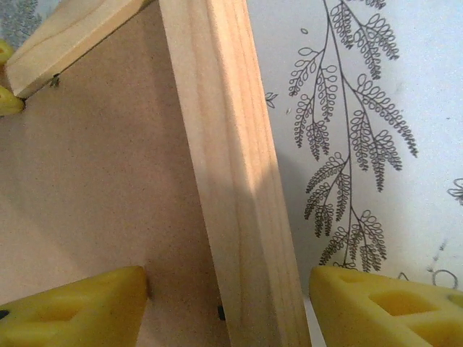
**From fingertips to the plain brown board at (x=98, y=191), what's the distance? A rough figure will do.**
0.06 meters.

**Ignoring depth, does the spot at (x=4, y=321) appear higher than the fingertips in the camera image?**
No.

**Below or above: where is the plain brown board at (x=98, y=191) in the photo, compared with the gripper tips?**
Above.

